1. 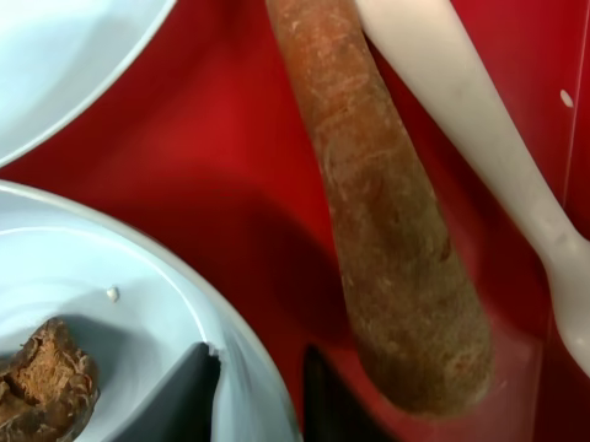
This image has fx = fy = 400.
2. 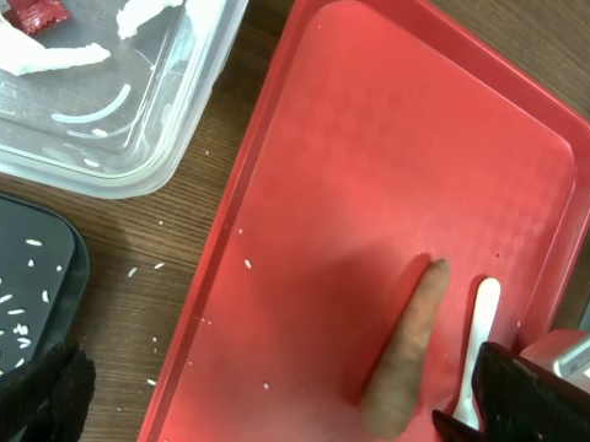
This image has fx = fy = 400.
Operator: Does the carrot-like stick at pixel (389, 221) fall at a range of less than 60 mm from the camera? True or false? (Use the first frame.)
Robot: False
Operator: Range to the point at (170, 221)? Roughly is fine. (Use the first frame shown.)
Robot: The camera is 107 mm from the point at (170, 221).
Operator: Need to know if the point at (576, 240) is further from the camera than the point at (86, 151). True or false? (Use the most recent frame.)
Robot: True
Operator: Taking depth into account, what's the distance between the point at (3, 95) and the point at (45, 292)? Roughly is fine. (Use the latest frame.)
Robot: roughly 96 mm
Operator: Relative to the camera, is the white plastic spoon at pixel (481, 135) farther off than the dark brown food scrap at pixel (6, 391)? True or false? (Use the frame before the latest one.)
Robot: True
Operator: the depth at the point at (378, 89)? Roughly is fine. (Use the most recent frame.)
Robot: Close to 254 mm.
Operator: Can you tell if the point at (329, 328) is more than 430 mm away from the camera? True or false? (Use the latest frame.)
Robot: False
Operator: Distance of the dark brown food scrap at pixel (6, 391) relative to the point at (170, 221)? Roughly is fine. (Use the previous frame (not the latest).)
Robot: It comes to 55 mm.
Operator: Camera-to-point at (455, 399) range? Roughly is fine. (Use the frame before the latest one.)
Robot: The camera is 97 mm from the point at (455, 399).
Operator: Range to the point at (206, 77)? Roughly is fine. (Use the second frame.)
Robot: I'd estimate 209 mm.
